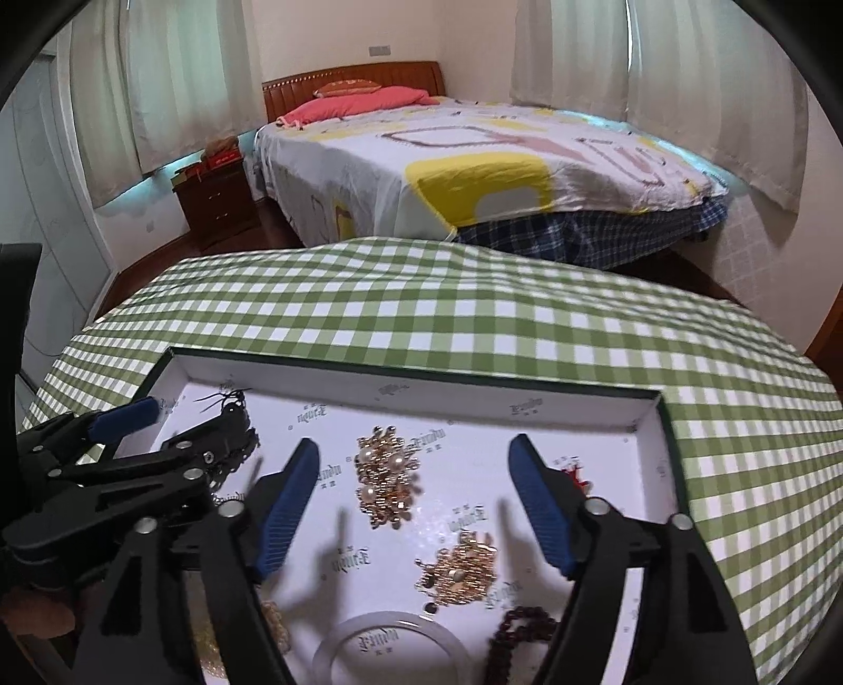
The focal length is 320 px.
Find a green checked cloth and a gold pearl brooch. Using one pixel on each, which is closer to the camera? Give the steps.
Green checked cloth: pixel (273, 310), depth ≈ 26.5 cm
Gold pearl brooch: pixel (384, 462), depth ≈ 16.3 cm
Comparison: 16.3 < 26.5
Closer to the camera: gold pearl brooch
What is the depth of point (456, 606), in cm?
11.2
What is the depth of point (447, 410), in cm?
17.7
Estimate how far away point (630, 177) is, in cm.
49.7
